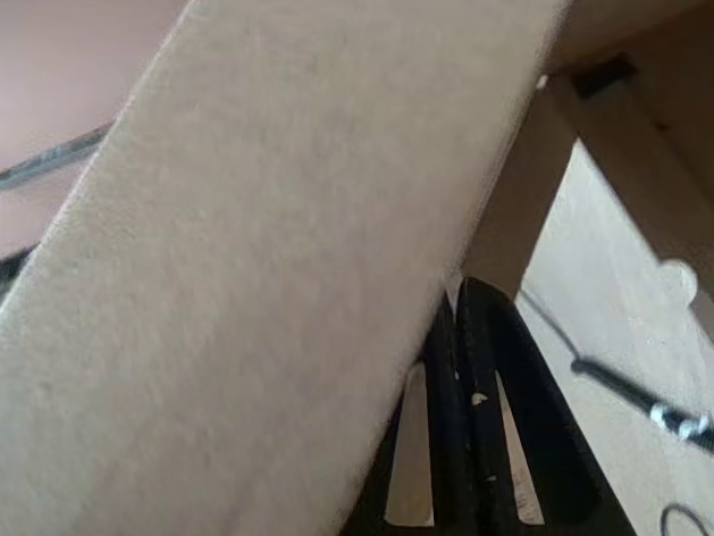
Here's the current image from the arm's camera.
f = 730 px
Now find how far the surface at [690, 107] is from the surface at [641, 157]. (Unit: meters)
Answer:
~0.041 meters.
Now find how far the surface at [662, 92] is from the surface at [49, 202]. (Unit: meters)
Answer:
~1.186 meters.
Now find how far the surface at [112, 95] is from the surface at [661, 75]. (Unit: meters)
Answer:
~1.132 meters.
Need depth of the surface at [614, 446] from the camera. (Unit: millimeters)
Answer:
~902 millimeters.
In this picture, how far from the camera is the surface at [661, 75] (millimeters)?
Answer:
~412 millimeters.
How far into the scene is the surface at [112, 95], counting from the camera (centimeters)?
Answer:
~134.9 centimeters.
